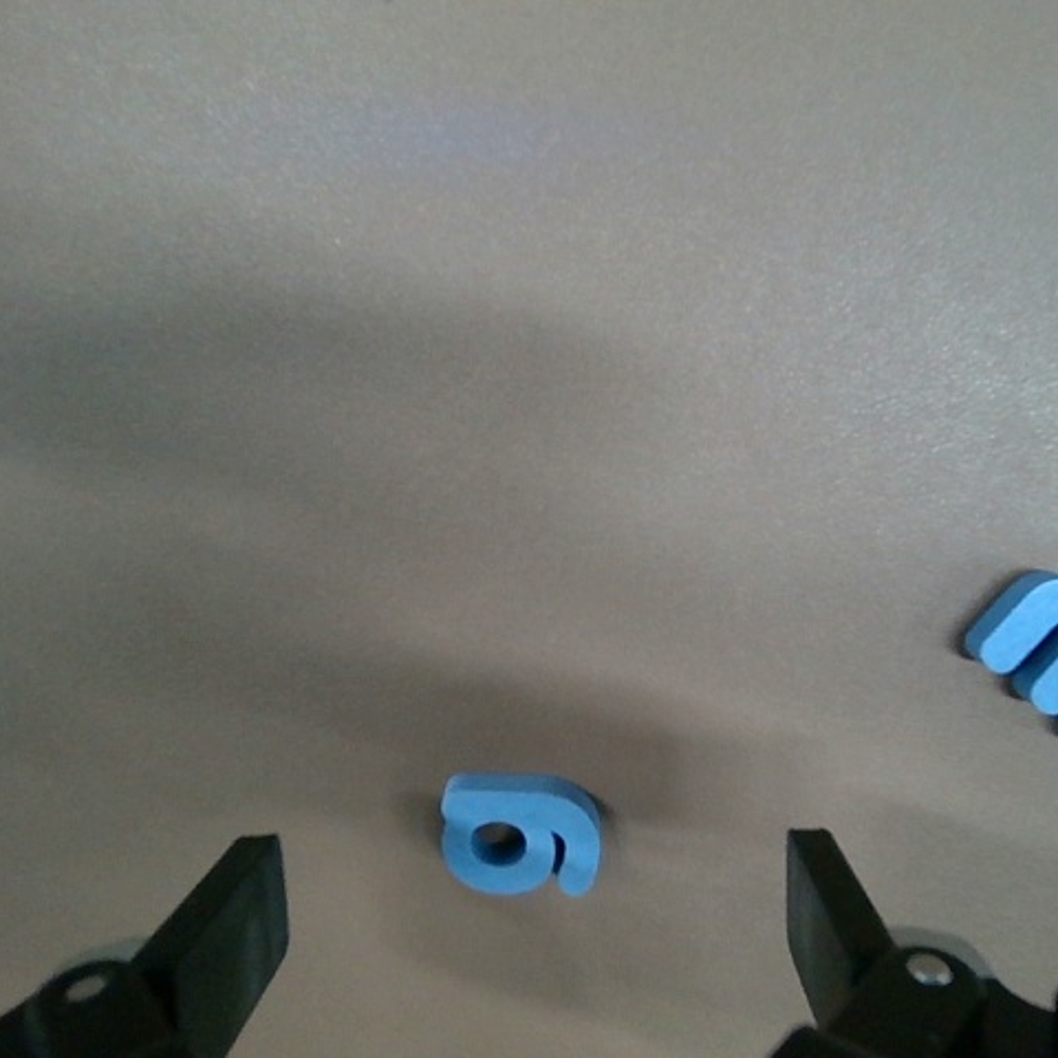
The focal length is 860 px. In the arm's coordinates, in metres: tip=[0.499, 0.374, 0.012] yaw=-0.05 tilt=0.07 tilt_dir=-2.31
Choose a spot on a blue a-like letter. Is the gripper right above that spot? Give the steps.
Blue a-like letter: pixel (521, 834)
Spot straight below the gripper: (541, 818)
Gap right in the image ≈ -0.005 m
Gap up in the image ≈ -0.007 m
Image right, in the arm's axes = (cos(yaw), sin(yaw)) = (cos(-0.05), sin(-0.05)) = (0.999, -0.050)
Image up, in the arm's axes = (-sin(yaw), cos(yaw)) = (0.050, 0.999)
Move = gap right · image right + gap up · image up = -0.005 · (0.999, -0.050) + (-0.007) · (0.050, 0.999) = (-0.005, -0.007) m
New position = tip + move = (0.499, 0.374) + (-0.005, -0.007) = (0.494, 0.367) m
Length of the move = √((-0.005)² + (-0.007)²) = 0.009 m
Lined up (within 0.02 m)? 0.009 < 0.02, so yes
